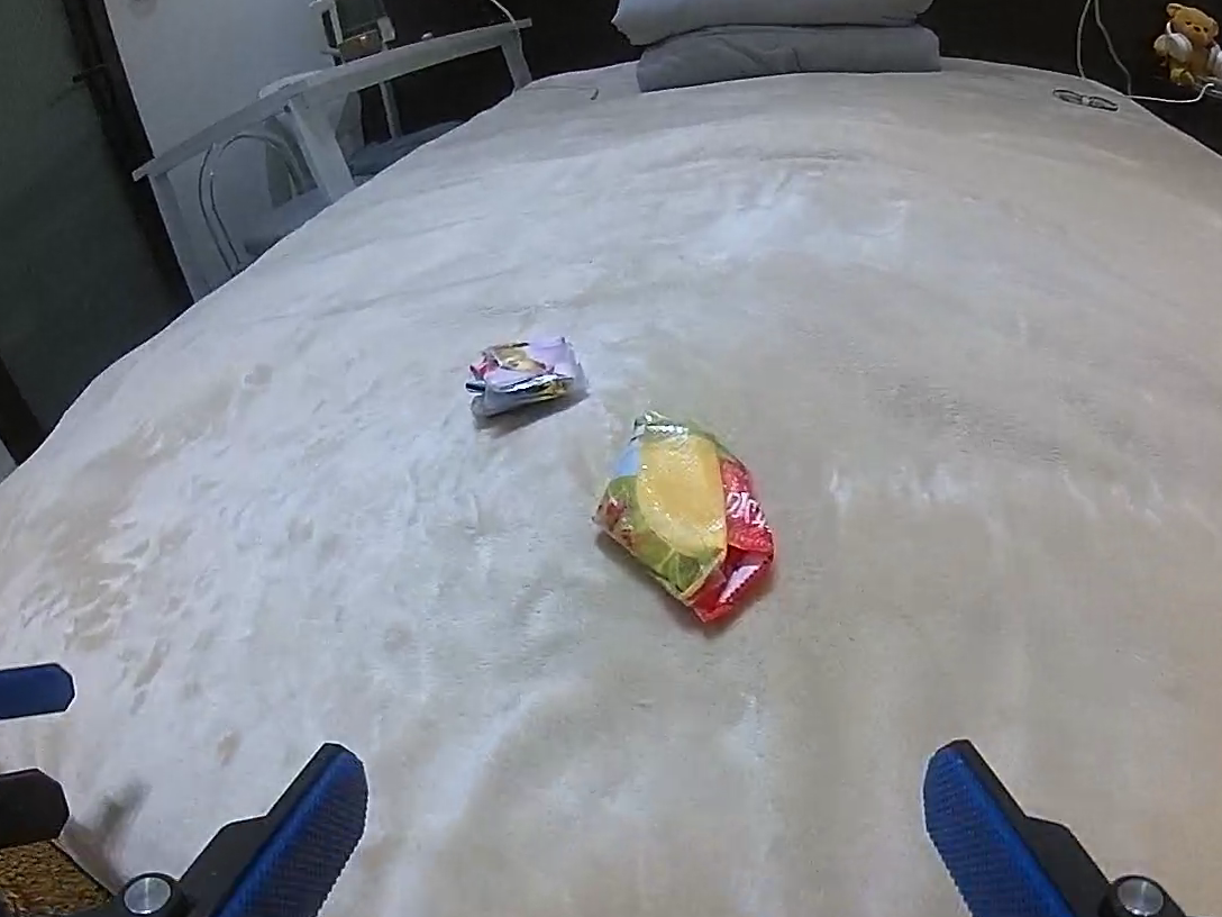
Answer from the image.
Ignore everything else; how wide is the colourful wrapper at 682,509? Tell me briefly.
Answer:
Probably around 2.6 in.
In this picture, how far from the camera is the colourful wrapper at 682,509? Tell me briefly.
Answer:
About 8.9 in from the camera.
